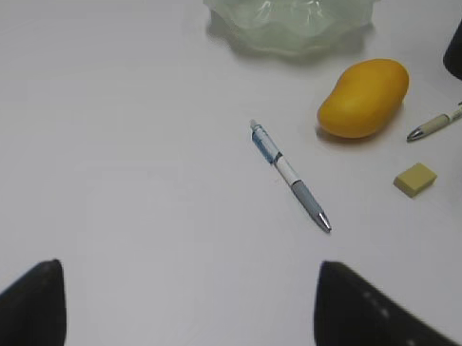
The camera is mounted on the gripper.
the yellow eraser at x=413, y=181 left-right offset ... right 21.2 cm
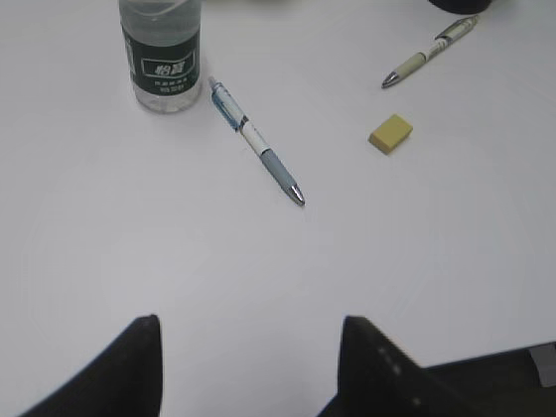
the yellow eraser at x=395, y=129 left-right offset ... right 12.9 cm
